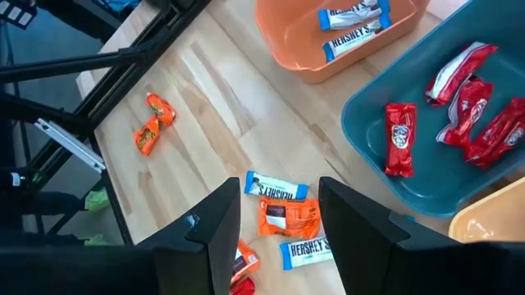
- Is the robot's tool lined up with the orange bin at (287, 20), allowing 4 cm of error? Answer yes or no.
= No.
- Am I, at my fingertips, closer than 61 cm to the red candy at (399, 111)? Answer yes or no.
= Yes.
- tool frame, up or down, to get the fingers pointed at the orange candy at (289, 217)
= down
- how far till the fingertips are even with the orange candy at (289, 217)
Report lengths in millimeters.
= 200
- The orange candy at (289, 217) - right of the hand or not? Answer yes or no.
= Yes.
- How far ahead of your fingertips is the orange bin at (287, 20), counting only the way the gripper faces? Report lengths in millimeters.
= 363
